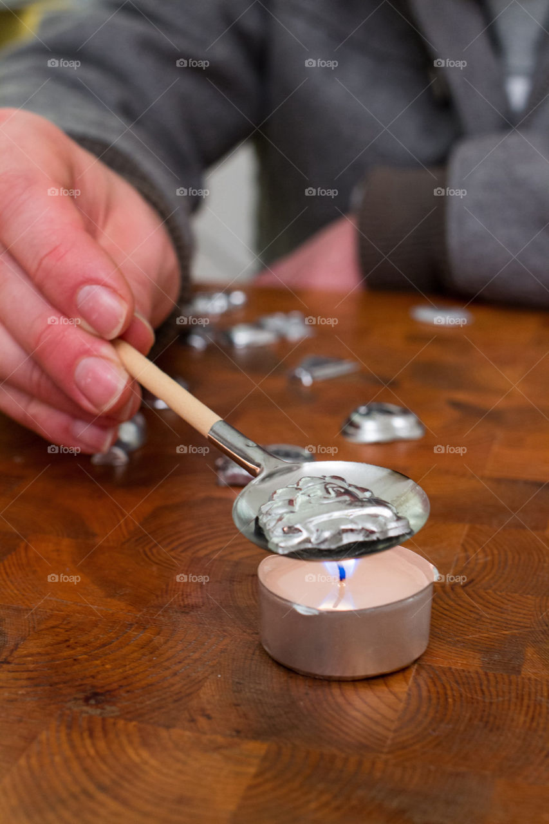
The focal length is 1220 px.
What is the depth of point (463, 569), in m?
0.299
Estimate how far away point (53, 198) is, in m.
0.352
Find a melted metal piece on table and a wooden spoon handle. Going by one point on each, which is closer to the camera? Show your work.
Melted metal piece on table: at (327, 515), depth ≈ 26.8 cm
Wooden spoon handle: at (167, 389), depth ≈ 32.5 cm
Compare the depths: 26.8 < 32.5
Closer to the camera: melted metal piece on table
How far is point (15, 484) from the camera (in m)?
0.349
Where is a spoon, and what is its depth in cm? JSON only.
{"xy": [279, 468], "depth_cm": 29.8}
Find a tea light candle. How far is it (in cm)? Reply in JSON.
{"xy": [346, 612], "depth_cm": 25.3}
